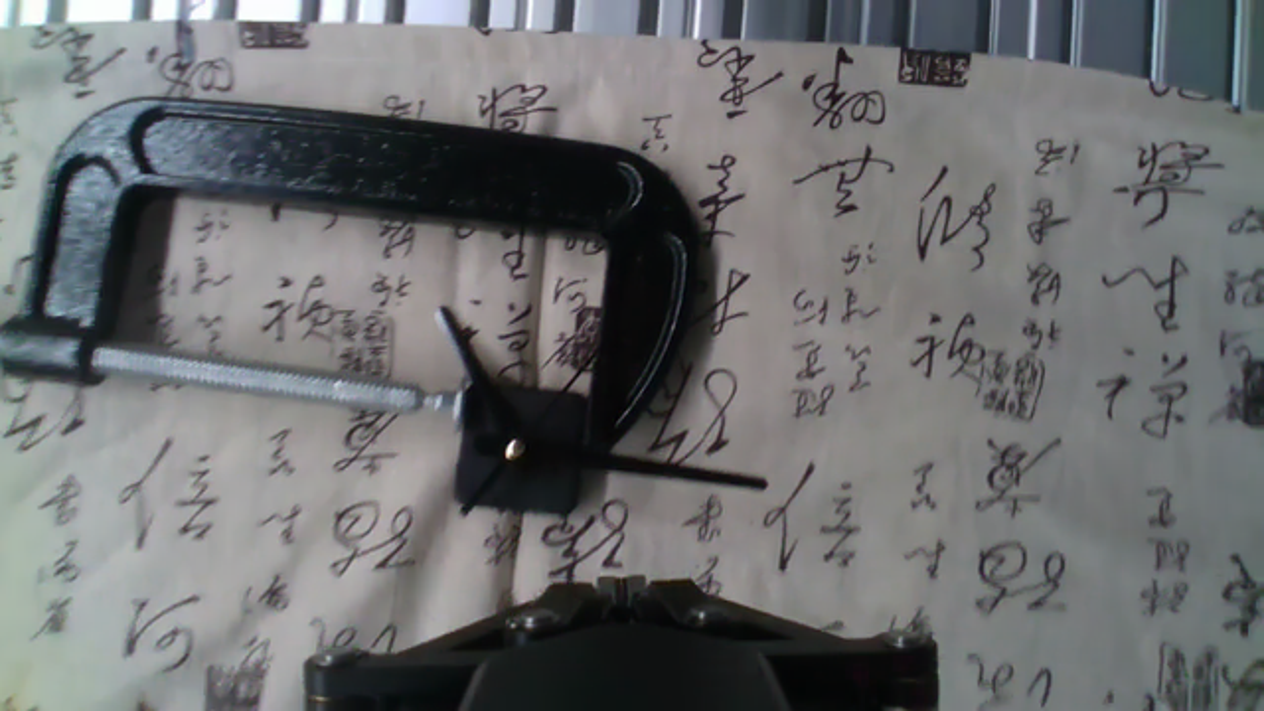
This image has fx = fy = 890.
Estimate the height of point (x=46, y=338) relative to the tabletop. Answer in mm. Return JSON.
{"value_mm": 26}
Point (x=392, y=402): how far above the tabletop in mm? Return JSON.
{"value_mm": 21}
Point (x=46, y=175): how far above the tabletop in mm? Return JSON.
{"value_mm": 0}
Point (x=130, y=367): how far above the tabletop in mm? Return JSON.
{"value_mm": 22}
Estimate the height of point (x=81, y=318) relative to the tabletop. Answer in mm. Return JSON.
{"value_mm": 19}
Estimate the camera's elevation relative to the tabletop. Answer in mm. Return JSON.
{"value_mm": 409}
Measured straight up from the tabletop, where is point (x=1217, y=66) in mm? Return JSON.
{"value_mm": 0}
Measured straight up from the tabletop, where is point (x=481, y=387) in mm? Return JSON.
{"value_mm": 16}
